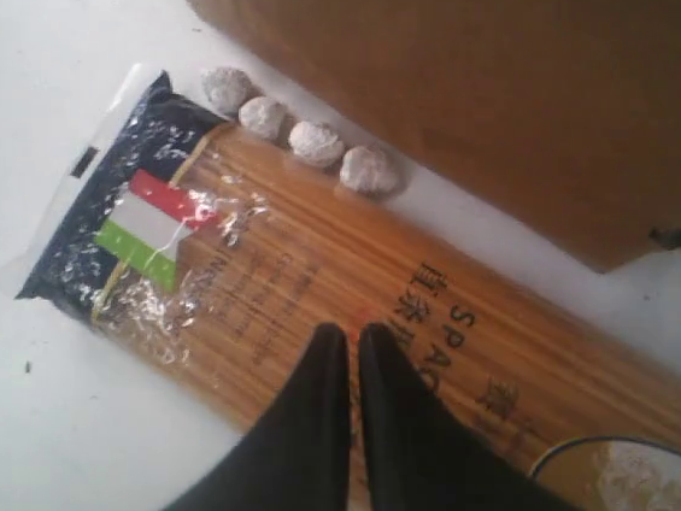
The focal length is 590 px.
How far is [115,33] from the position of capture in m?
0.244

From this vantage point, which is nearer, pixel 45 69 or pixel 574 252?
pixel 574 252

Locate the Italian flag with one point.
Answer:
(152, 224)

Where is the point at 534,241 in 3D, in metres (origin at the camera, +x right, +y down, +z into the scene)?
(0.066, -0.005, 0.204)

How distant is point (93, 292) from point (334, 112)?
10.5cm

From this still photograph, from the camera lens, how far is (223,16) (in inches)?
8.30

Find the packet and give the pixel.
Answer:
[305, 266]

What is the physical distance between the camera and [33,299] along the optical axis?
228 mm

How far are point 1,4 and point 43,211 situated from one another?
3.95 inches

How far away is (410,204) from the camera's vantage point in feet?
0.699

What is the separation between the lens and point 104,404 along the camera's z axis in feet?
0.709

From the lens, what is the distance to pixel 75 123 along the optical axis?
240mm

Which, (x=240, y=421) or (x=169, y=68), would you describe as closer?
(x=240, y=421)

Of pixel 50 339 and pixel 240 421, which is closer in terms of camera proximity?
pixel 240 421

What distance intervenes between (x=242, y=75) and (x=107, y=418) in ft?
0.443

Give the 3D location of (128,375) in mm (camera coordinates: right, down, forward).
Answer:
(-76, 43, 217)

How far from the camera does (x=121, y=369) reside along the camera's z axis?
8.55 inches

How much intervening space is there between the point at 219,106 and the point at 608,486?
178 mm

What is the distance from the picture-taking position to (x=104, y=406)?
0.709ft
